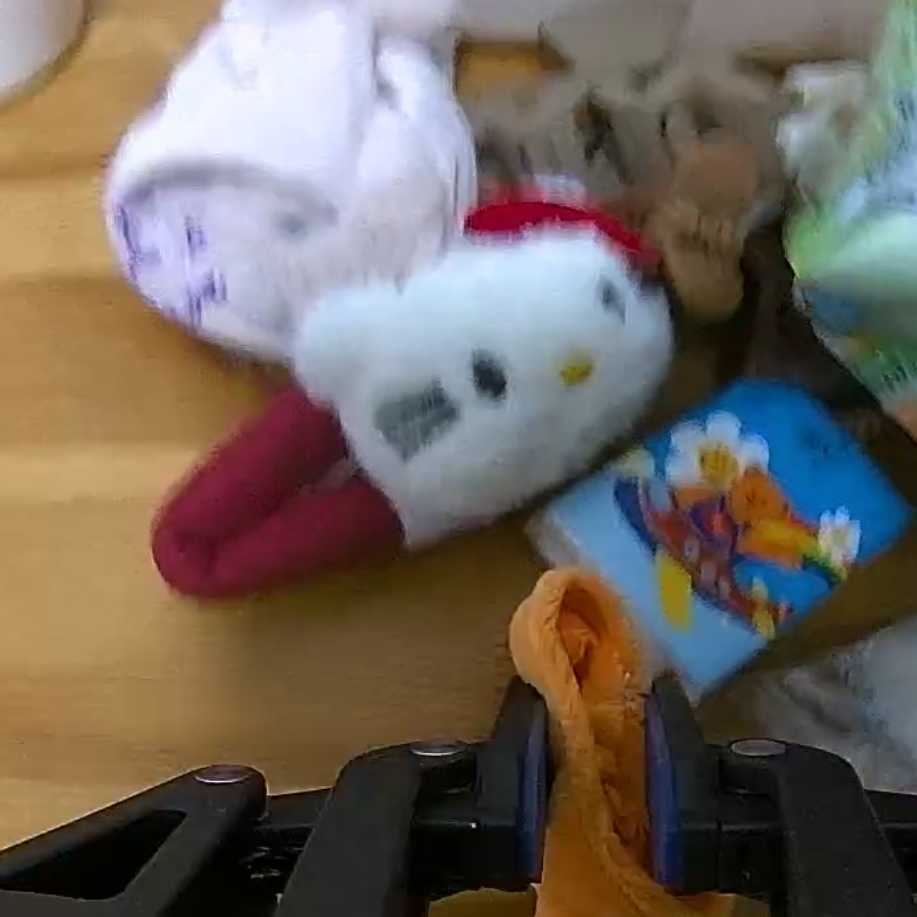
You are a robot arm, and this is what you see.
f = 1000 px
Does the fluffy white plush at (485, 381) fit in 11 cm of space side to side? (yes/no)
Yes.
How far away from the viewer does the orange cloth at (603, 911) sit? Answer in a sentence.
The camera sees the orange cloth at (603, 911) at a depth of 11.6 cm.
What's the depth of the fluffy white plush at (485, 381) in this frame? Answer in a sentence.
The camera sees the fluffy white plush at (485, 381) at a depth of 17.4 cm.
